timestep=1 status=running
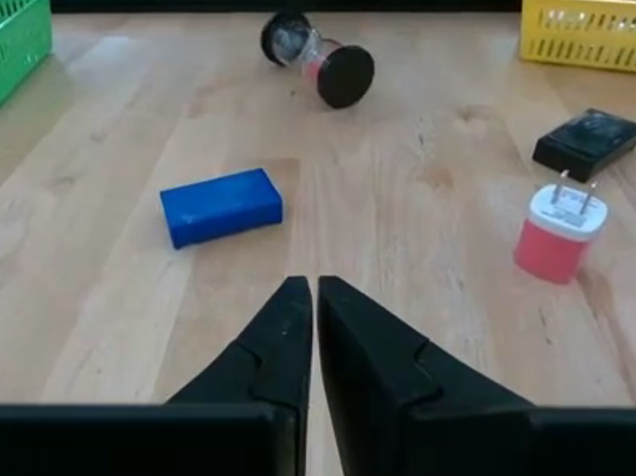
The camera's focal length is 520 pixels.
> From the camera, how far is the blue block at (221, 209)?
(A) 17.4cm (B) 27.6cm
B
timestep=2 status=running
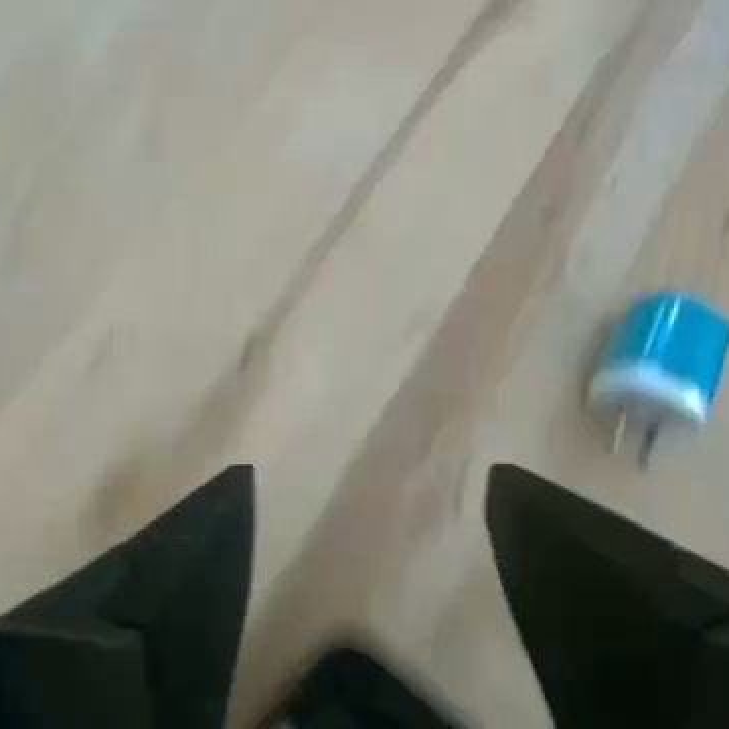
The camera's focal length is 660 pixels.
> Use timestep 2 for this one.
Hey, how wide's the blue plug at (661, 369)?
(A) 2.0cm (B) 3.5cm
B
